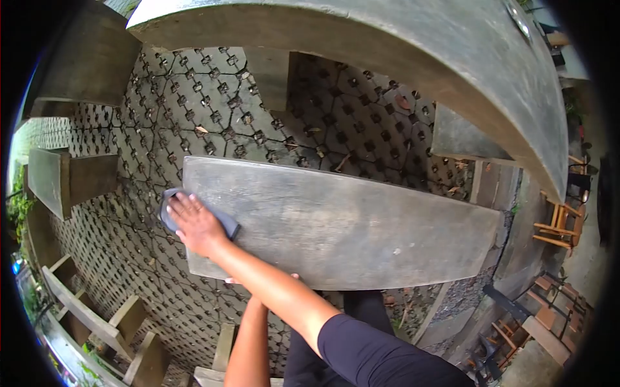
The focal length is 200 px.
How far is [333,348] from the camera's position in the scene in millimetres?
216

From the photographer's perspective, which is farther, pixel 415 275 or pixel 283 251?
pixel 415 275

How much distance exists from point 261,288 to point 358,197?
28.3cm

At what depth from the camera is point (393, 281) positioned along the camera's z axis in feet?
1.726

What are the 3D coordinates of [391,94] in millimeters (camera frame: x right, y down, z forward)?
(423, -553, 855)

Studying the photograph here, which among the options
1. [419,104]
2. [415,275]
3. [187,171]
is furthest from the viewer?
[419,104]

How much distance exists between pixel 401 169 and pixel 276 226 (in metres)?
0.795

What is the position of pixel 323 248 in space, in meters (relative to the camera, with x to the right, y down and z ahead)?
(0.034, 0.112, 0.468)

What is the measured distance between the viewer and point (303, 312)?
0.273 metres

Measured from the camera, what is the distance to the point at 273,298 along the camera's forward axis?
1.003 ft

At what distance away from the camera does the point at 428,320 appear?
1.272 meters

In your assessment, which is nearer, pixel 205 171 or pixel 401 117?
pixel 205 171

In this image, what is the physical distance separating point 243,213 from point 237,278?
14.7 cm

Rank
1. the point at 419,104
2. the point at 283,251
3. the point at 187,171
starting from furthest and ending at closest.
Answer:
the point at 419,104
the point at 283,251
the point at 187,171

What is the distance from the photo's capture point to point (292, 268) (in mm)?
473

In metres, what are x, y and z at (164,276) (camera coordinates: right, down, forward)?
(-0.893, 0.465, 0.915)

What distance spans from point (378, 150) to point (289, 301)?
32.60 inches

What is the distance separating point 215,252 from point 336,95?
840mm

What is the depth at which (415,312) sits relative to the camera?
1258mm

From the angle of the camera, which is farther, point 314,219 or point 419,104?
point 419,104

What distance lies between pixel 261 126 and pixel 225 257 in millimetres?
668

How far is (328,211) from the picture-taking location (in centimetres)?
44.8

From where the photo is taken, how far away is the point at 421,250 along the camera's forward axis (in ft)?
1.683
